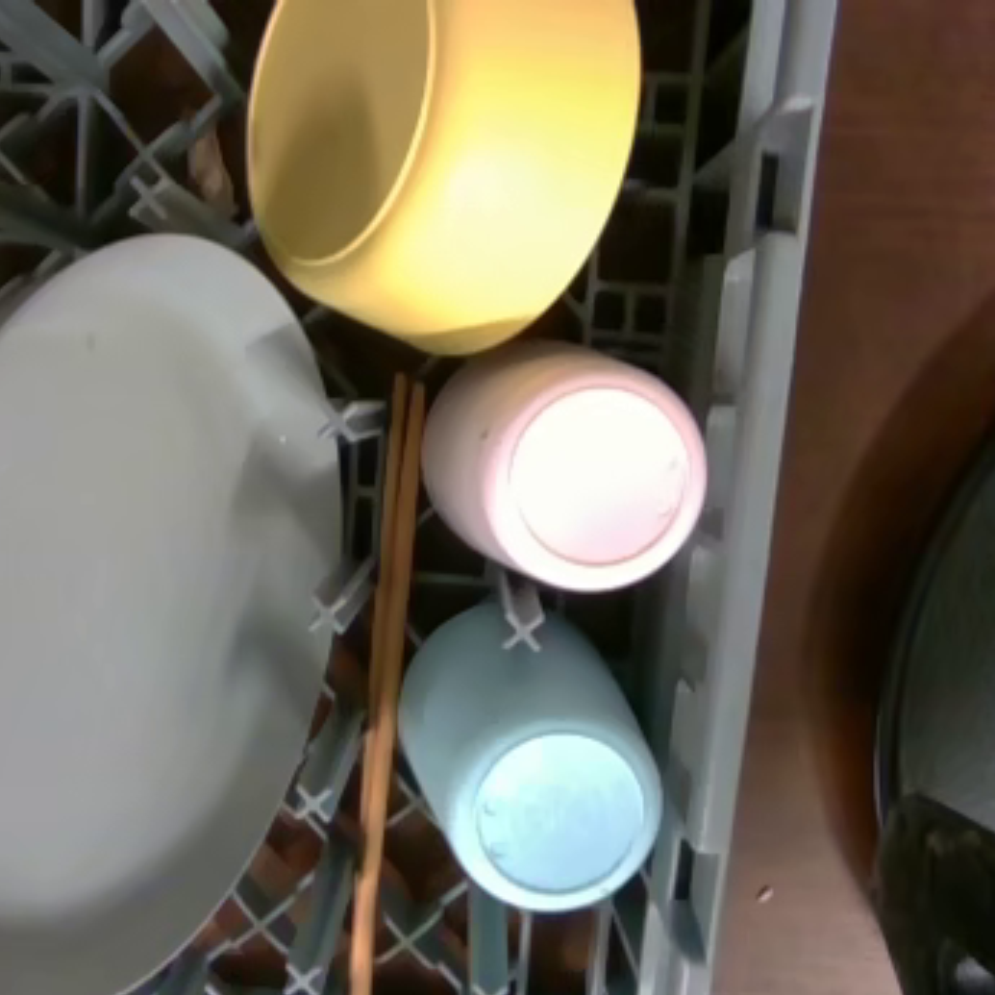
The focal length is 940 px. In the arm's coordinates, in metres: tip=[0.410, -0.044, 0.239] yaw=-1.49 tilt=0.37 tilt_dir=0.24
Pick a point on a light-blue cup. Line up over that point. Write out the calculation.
Light-blue cup: at (529, 765)
Going straight down, the gripper lands at: (466, 557)
Gap right in the picture: about 0.019 m
Gap up in the picture: about -0.042 m
Picture right, in the arm's axes = (cos(yaw), sin(yaw)) = (cos(-1.49), sin(-1.49)) = (0.081, -0.997)
Picture up, in the arm's axes = (-sin(yaw), cos(yaw)) = (0.997, 0.081)
Move = gap right * picture right + gap up * picture up = 0.019 * (0.081, -0.997) + (-0.042) * (0.997, 0.081) = (-0.040, -0.022) m
Target = tip + move = (0.410, -0.044) + (-0.040, -0.022) = (0.370, -0.066) m
Distance to move = sqrt((-0.040)^2 + (-0.022)^2) = 0.046 m
Lined up before moving (within 0.02 m)? 0.046 >= 0.02, so no
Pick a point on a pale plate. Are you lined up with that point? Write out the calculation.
Pale plate: at (85, 607)
Going straight down, the gripper lands at: (466, 557)
Gap right in the picture: about -0.092 m
Gap up in the picture: about -0.002 m
Picture right, in the arm's axes = (cos(yaw), sin(yaw)) = (cos(-1.49), sin(-1.49)) = (0.081, -0.997)
Picture up, in the arm's axes = (-sin(yaw), cos(yaw)) = (0.997, 0.081)
Move = gap right * picture right + gap up * picture up = -0.092 * (0.081, -0.997) + (-0.002) * (0.997, 0.081) = (-0.009, 0.092) m
Target = tip + move = (0.410, -0.044) + (-0.009, 0.092) = (0.401, 0.048) m
Distance to move = sqrt((-0.009)^2 + 0.092^2) = 0.092 m
Lined up (within 0.02 m)? 0.092 >= 0.02, so no
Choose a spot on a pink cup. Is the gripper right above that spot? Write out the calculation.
Pink cup: at (572, 477)
Going straight down, the gripper lands at: (466, 557)
Gap right in the picture: about 0.028 m
Gap up in the picture: about 0.032 m
Picture right, in the arm's axes = (cos(yaw), sin(yaw)) = (cos(-1.49), sin(-1.49)) = (0.081, -0.997)
Picture up, in the arm's axes = (-sin(yaw), cos(yaw)) = (0.997, 0.081)
Move = gap right * picture right + gap up * picture up = 0.028 * (0.081, -0.997) + 0.032 * (0.997, 0.081) = (0.034, -0.025) m
Target = tip + move = (0.410, -0.044) + (0.034, -0.025) = (0.444, -0.069) m
Distance to move = sqrt(0.034^2 + (-0.025)^2) = 0.042 m
Lined up (within 0.02 m)? 0.042 >= 0.02, so no
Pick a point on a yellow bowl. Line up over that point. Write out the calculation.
Yellow bowl: at (442, 145)
Going straight down, the gripper lands at: (466, 557)
Gap right in the picture: about -0.003 m
Gap up in the picture: about 0.106 m
Picture right, in the arm's axes = (cos(yaw), sin(yaw)) = (cos(-1.49), sin(-1.49)) = (0.081, -0.997)
Picture up, in the arm's axes = (-sin(yaw), cos(yaw)) = (0.997, 0.081)
Move = gap right * picture right + gap up * picture up = -0.003 * (0.081, -0.997) + 0.106 * (0.997, 0.081) = (0.105, 0.012) m
Target = tip + move = (0.410, -0.044) + (0.105, 0.012) = (0.515, -0.032) m
Distance to move = sqrt(0.105^2 + 0.012^2) = 0.106 m
Lined up before moving (within 0.02 m)? 0.106 >= 0.02, so no
